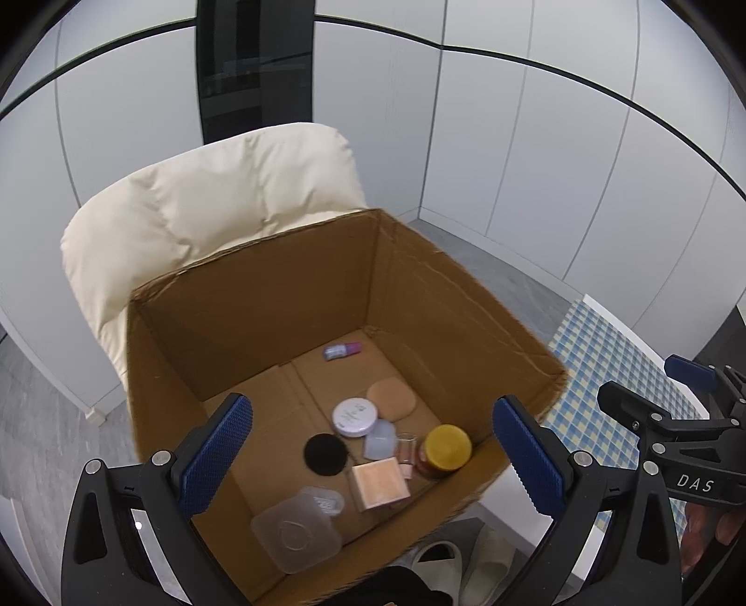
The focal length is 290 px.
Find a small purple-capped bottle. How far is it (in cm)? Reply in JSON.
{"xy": [332, 352], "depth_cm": 41.3}
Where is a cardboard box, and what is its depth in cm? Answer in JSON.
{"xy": [247, 320], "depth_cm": 31.1}
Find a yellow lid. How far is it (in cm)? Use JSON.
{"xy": [446, 444], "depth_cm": 28.9}
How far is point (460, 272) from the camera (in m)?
0.26
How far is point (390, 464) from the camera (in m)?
0.28
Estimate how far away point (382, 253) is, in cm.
35.5
